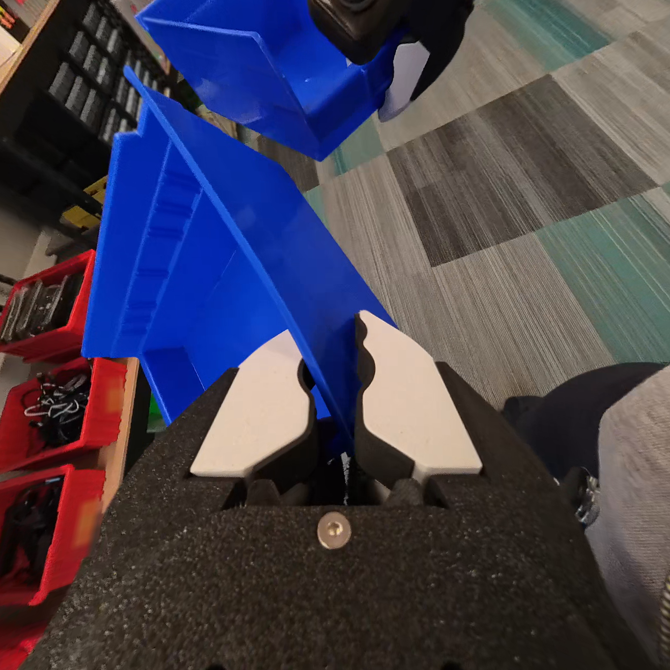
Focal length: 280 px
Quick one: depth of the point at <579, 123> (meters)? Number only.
1.365
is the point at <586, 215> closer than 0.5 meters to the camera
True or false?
false
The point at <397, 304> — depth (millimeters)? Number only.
1384
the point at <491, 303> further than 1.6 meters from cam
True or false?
false
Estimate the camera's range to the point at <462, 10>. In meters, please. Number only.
0.183
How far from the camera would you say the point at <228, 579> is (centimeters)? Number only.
4.4
